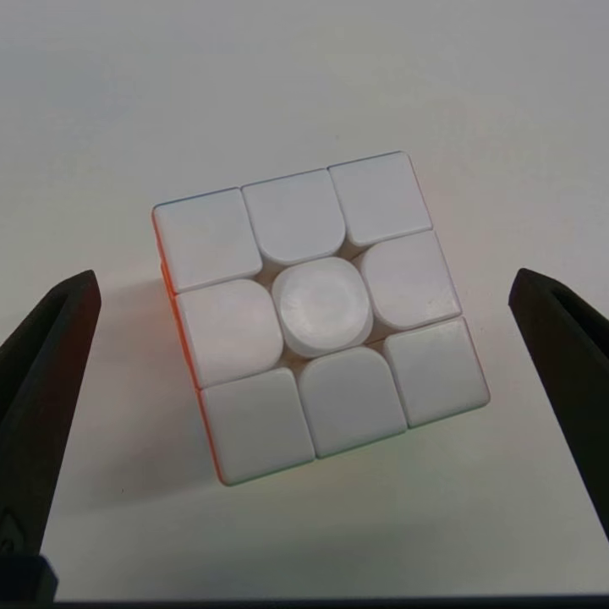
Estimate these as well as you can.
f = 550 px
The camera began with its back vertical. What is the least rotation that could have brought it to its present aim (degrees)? 74°
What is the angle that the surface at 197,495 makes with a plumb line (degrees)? 90°
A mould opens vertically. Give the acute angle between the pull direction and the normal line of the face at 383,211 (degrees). 2°
